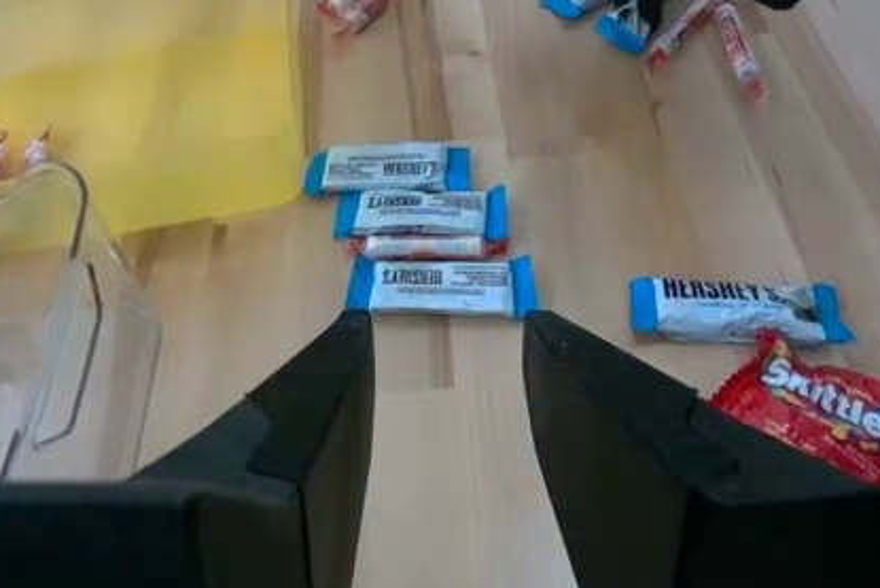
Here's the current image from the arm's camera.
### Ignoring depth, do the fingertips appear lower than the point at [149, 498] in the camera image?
No.

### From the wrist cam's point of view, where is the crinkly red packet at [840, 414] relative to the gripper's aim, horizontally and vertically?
Right: 17.7 cm, down: 11.7 cm.

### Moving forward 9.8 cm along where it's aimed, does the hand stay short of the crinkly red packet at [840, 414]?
Yes.

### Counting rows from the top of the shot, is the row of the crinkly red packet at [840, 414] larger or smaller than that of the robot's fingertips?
Larger.

